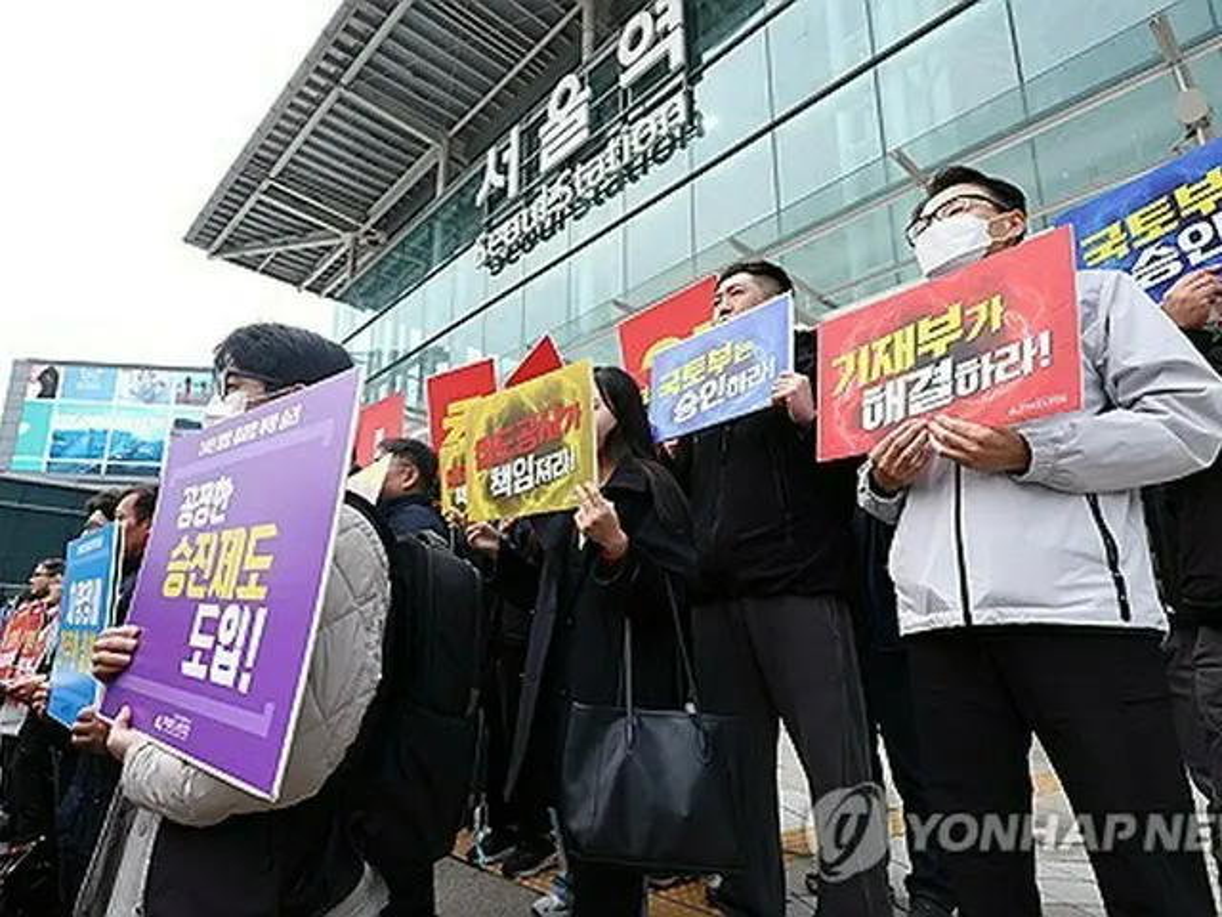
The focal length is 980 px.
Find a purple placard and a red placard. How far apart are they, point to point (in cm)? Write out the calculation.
Purple placard: at (237, 583), depth ≈ 173.5 cm
Red placard: at (955, 348), depth ≈ 199.8 cm
Difference across the image ≈ 143.2 cm
Depth difference = 199.8 − 173.5 = 26.3 cm
Distance = √(difference across the image² + depth difference²) = √(143.2² + 26.3²) = 145.6 cm
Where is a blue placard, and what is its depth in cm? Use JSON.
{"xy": [83, 621], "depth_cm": 238.8}
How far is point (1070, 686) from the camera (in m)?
1.822
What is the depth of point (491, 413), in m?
2.884
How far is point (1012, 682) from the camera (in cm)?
190.1
